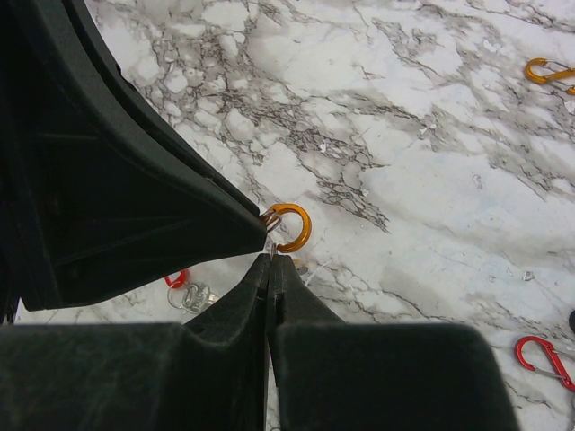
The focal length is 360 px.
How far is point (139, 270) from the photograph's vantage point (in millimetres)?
130

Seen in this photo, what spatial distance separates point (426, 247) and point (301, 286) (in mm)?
193

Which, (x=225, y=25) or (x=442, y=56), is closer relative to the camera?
(x=442, y=56)

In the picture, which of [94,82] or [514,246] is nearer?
[94,82]

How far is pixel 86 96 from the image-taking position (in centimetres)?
7.6

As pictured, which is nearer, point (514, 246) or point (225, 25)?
point (514, 246)

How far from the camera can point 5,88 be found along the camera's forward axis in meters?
0.069

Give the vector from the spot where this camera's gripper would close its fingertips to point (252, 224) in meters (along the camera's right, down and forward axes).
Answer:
(-0.008, -0.015, -0.005)

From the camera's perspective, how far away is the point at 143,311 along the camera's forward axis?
0.288 m

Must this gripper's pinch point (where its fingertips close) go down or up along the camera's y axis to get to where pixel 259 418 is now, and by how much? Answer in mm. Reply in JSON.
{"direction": "down", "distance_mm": 26}

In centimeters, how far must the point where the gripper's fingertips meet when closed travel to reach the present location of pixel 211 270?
15.3

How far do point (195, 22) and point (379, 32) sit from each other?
20.1 centimetres

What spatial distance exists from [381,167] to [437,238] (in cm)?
7.3

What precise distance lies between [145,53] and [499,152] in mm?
367

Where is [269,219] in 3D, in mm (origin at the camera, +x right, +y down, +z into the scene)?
(-9, 1, 158)

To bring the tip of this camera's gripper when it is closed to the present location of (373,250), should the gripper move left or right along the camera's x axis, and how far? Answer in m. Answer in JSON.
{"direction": "right", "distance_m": 0.072}

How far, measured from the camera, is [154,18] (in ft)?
1.318

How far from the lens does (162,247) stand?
5.18 inches

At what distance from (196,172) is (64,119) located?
0.050 meters

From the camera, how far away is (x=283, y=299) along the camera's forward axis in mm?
94

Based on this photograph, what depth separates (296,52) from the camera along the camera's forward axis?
35.2cm

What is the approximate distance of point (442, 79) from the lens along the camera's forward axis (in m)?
0.316

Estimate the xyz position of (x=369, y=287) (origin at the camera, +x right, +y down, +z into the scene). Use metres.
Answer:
(0.060, 0.053, 0.265)

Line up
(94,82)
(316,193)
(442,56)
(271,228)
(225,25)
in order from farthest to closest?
(225,25)
(442,56)
(316,193)
(271,228)
(94,82)

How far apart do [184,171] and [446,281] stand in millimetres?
216

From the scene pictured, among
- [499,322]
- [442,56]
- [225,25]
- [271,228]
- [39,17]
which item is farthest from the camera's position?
[225,25]

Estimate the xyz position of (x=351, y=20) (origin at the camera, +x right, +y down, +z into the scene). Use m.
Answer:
(0.063, -0.199, 0.355)
